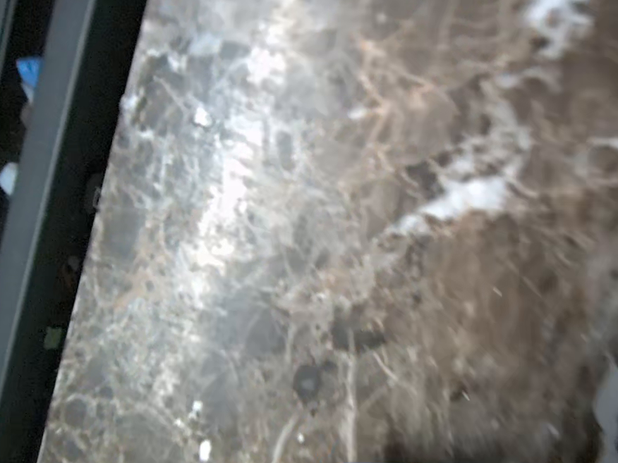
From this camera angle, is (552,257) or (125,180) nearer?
(552,257)

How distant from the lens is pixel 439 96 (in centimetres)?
10.8

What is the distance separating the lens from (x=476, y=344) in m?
0.110

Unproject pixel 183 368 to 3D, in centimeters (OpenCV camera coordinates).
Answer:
(-3.1, 3.3, 12.7)

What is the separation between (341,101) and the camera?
4.43 inches

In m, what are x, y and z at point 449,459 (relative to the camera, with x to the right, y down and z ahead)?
(0.036, 0.055, 0.114)

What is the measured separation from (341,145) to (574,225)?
5.8 cm

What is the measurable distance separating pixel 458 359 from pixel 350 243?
0.038 meters

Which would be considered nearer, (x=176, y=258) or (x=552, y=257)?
(x=552, y=257)

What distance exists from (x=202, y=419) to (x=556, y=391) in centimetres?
9.1

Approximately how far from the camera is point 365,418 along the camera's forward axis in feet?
0.387

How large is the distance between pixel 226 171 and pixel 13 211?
0.053 metres

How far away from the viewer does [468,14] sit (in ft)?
0.344

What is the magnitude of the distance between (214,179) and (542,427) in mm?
99

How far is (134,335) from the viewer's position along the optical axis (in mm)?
129

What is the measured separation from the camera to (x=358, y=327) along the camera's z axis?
116mm

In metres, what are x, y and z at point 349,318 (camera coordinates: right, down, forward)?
(0.011, 0.020, 0.117)

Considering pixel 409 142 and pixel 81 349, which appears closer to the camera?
pixel 409 142

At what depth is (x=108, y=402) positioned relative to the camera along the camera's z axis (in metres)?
0.132

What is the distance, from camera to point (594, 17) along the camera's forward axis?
0.099 meters

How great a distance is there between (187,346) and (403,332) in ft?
0.180
